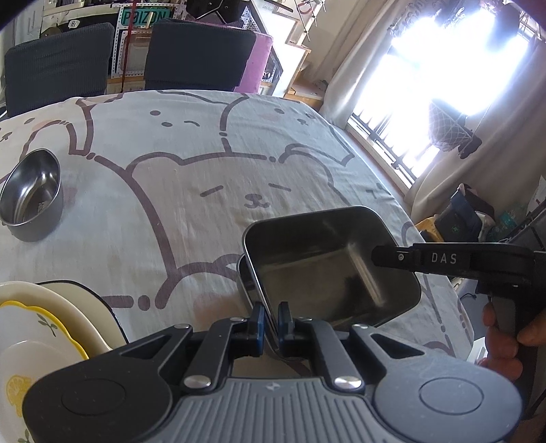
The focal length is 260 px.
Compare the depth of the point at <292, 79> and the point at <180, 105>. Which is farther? point at <292, 79>
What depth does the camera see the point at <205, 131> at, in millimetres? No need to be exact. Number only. 379
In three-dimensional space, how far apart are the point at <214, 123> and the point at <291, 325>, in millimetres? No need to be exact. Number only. 404
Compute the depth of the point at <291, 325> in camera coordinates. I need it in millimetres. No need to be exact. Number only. 107
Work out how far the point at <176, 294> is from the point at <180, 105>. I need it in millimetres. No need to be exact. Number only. 365
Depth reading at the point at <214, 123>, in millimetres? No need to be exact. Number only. 401
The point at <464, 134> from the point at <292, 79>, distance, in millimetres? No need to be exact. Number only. 1618
